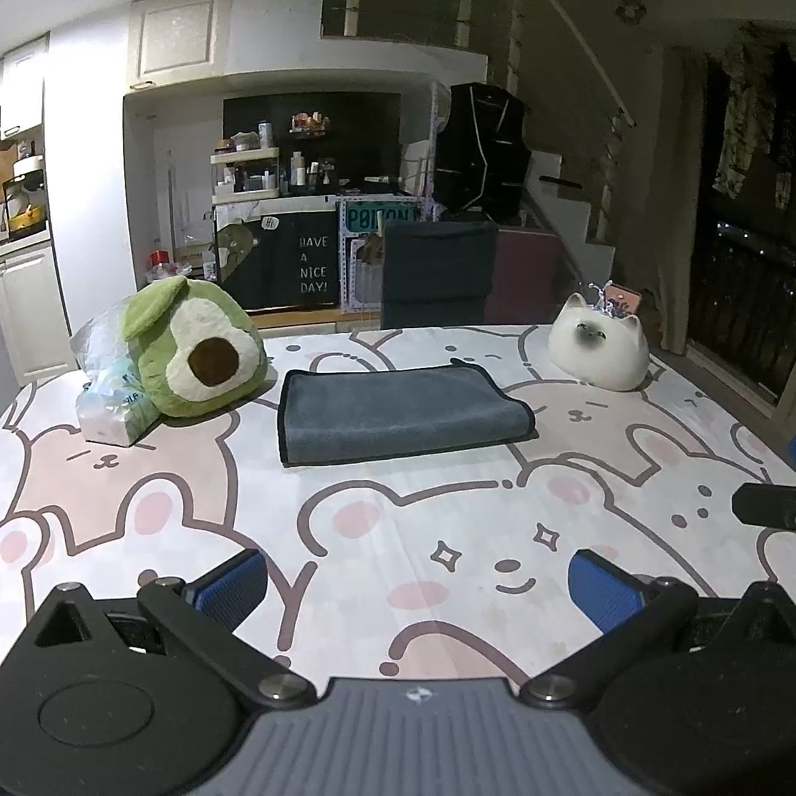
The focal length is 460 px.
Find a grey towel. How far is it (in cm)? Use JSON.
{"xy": [398, 415], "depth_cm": 55.7}
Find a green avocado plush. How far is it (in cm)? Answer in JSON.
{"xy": [193, 349], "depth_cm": 51.3}
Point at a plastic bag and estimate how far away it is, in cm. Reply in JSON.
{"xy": [107, 405], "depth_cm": 46.0}
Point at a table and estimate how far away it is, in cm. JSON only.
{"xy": [419, 521], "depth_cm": 43.2}
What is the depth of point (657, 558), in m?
0.40
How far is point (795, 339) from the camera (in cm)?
196.7
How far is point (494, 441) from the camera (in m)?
0.54
